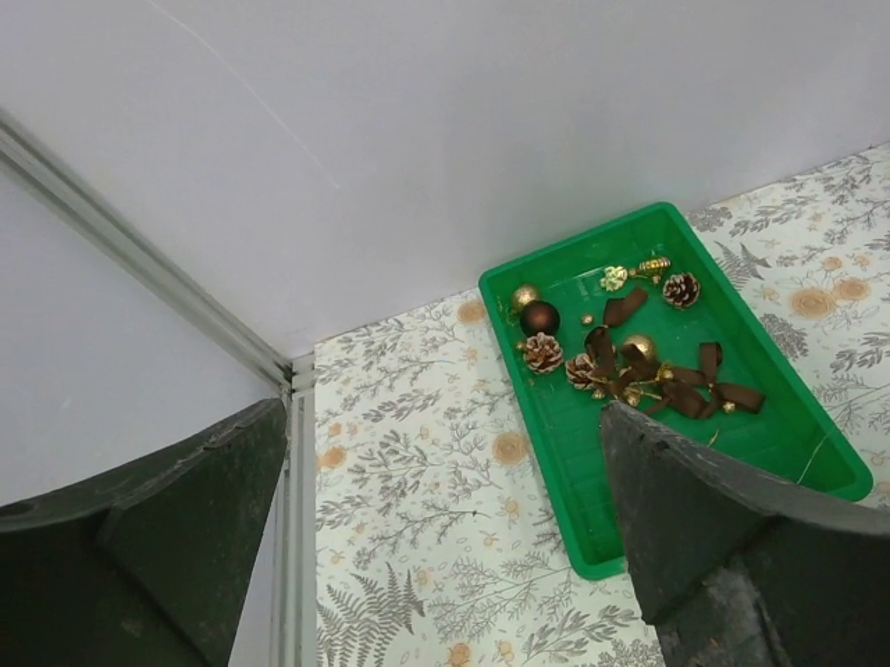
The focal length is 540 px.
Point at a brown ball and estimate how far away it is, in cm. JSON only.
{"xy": [538, 318], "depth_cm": 63.2}
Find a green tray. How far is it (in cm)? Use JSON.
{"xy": [776, 441], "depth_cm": 50.9}
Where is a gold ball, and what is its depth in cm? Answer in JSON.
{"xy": [526, 292], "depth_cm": 66.6}
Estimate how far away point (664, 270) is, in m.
0.631
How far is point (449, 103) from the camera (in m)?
0.522
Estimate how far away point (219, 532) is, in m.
0.104
